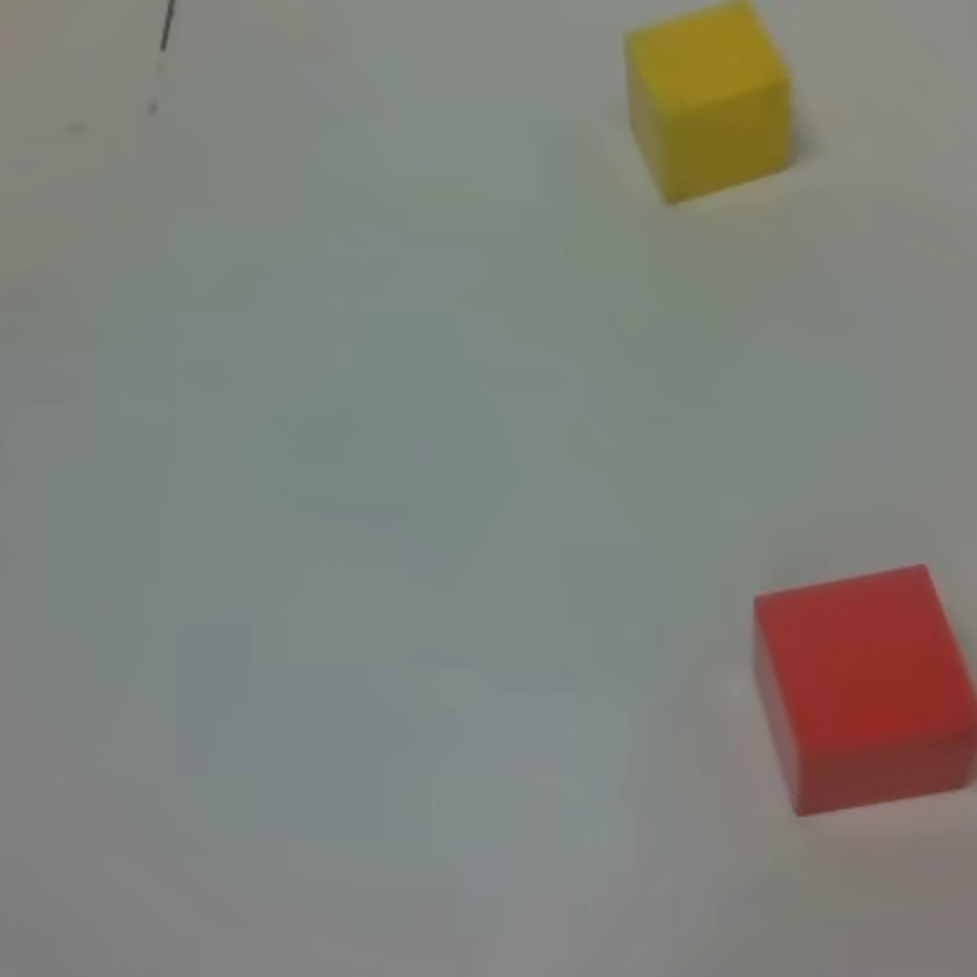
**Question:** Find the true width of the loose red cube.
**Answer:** Edge to edge, the loose red cube spans 1.6 inches.

